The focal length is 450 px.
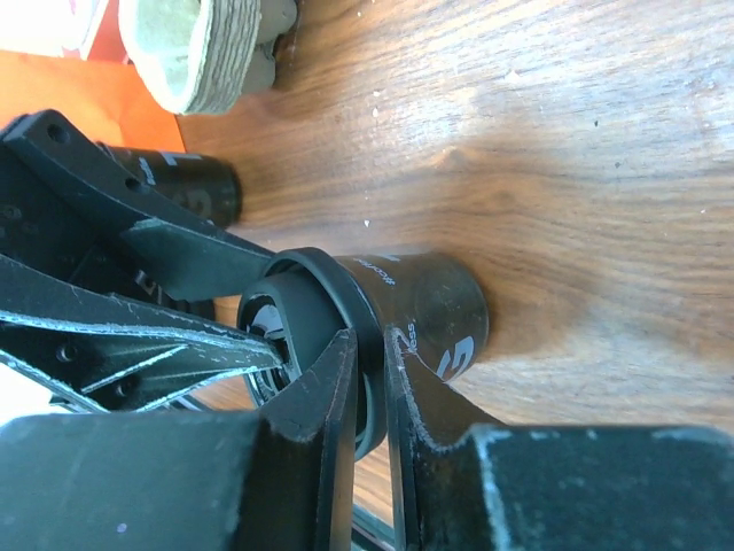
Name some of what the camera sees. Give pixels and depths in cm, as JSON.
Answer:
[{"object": "cup wall", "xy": [442, 311], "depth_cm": 19.3}]

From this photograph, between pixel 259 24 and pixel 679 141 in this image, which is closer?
pixel 679 141

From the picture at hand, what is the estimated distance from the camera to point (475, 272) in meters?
0.228

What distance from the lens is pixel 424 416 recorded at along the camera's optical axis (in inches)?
3.02

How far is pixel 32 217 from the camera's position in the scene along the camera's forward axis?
16.9 centimetres

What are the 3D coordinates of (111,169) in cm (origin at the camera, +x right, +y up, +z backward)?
(-10.8, 4.6, -18.3)

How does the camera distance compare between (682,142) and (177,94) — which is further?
(177,94)

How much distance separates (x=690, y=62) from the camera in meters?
0.150

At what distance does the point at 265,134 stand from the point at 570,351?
25.4 centimetres

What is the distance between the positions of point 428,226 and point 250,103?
18.5cm

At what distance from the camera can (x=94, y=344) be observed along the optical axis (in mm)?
173

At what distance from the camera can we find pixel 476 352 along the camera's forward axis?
217 millimetres

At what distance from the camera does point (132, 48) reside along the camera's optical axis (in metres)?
0.295

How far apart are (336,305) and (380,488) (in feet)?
0.717

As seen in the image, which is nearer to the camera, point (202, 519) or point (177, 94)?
point (202, 519)

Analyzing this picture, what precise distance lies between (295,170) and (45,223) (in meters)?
0.167

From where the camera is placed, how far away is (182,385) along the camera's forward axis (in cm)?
18.6

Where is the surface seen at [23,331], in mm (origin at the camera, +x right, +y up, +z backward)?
(-122, -17, -155)
